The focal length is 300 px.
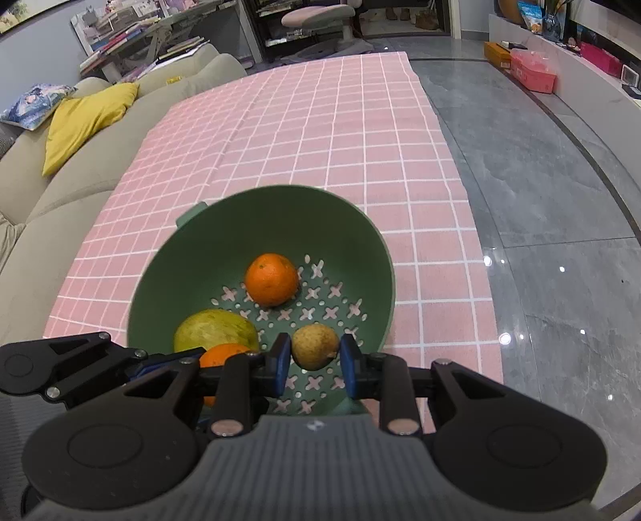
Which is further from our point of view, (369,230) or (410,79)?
(410,79)

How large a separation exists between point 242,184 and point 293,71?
0.45 meters

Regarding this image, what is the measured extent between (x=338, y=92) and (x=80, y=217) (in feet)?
2.03

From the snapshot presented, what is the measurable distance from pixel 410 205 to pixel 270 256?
6.15 inches

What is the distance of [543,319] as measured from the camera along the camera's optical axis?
1.831ft

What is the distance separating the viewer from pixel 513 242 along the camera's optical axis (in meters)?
0.69

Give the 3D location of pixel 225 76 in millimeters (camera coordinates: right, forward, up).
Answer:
(-404, 1071, 845)

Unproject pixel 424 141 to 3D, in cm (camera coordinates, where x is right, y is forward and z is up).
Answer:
(14.4, 35.9, 17.2)

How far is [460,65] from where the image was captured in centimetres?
139.5

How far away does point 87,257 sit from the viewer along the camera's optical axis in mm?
402

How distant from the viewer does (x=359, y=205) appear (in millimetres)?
316

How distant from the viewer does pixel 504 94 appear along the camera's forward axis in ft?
3.68

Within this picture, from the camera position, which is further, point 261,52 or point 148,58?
point 261,52

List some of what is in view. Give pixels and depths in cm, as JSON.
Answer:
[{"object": "green colander bowl", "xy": [280, 208], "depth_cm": 24.7}, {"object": "small brownish pear", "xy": [314, 346], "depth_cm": 13.4}, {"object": "pink tablecloth", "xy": [320, 132], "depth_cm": 41.9}, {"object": "yellow-green fruit", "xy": [214, 330], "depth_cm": 20.0}, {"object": "yellow cushion", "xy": [84, 120], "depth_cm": 79.8}]

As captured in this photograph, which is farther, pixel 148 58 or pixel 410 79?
pixel 148 58

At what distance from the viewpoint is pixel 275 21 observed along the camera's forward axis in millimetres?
1835

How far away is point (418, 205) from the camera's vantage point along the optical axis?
298 millimetres

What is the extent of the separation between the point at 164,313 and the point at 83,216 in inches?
20.30
